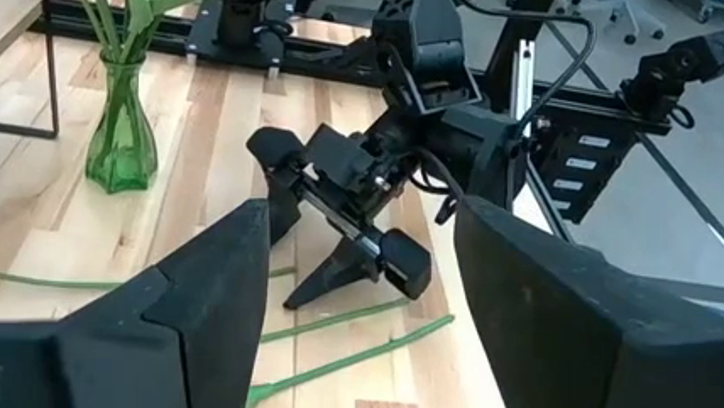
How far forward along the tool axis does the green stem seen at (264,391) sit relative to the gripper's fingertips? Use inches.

7.4 inches.

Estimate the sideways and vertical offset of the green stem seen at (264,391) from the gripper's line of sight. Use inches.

Left: 1.8 inches; down: 9.4 inches.

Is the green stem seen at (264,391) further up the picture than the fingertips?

No.

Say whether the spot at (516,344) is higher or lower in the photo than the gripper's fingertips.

Lower.

